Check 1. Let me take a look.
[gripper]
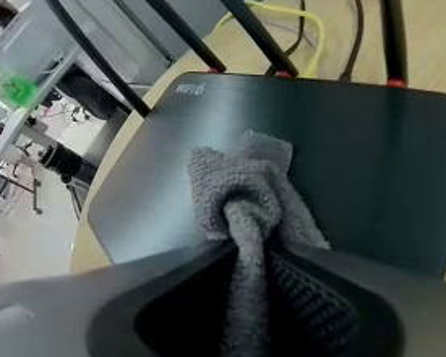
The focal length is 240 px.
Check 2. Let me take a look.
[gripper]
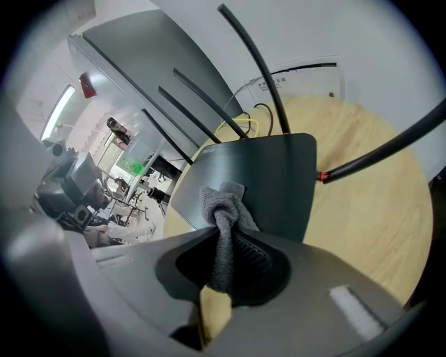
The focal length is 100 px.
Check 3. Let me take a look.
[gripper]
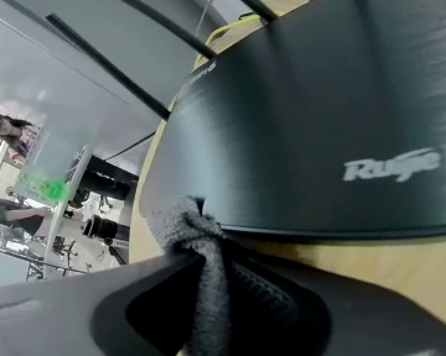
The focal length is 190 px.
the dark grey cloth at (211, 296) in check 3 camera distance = 95 millimetres
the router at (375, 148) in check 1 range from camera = 106 millimetres
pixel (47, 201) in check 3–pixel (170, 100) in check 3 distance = 853 millimetres
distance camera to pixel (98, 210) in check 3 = 2848 millimetres
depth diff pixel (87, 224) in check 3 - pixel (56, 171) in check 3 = -172 millimetres
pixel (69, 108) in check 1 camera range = 2983 millimetres
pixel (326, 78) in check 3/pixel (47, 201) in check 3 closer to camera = pixel (326, 78) in check 3
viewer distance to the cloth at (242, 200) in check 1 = 117 millimetres
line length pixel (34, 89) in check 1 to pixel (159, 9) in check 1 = 962 millimetres
